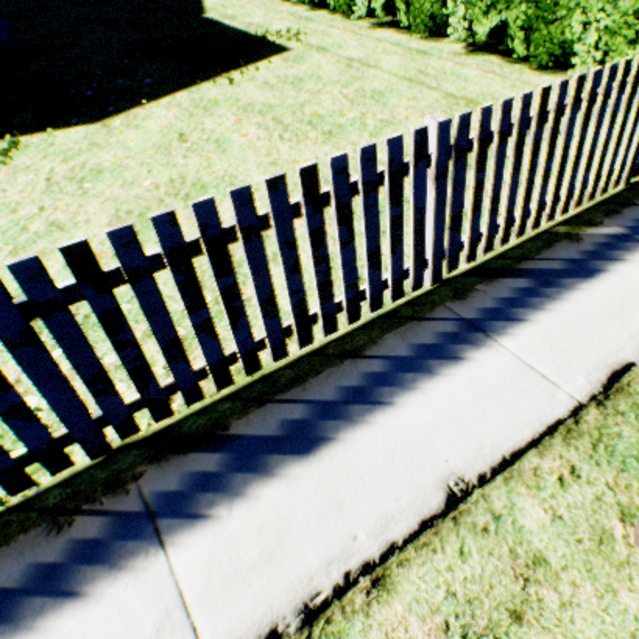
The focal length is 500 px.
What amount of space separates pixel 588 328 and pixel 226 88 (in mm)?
6989

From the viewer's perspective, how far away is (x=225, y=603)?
224 centimetres

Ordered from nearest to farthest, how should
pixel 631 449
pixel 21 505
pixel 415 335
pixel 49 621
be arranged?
pixel 49 621 < pixel 631 449 < pixel 21 505 < pixel 415 335

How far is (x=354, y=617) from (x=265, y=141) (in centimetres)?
557

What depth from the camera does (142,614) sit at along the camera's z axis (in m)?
2.26

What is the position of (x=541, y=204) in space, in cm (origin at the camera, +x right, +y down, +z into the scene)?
(189, -97, 400)

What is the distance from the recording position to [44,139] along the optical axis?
704cm

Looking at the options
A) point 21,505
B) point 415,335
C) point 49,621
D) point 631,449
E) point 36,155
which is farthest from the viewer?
point 36,155

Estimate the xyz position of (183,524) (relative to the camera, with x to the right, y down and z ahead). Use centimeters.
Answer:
(-65, 100, 255)

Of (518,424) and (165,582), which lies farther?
(518,424)

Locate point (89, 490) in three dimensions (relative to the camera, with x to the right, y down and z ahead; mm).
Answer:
(-1167, 887, 2767)

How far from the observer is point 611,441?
2.51m

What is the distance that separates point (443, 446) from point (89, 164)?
5540mm

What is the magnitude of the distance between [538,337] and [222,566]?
2.29 metres

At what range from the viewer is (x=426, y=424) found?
2.78 m

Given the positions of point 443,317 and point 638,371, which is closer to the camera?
point 638,371

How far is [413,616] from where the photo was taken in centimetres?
206

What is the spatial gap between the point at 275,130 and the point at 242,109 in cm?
100

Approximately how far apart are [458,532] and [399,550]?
293 millimetres

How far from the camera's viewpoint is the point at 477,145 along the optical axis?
3244 mm

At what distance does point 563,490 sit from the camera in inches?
92.9

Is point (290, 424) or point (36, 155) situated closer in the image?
point (290, 424)

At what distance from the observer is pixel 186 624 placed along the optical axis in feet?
7.23
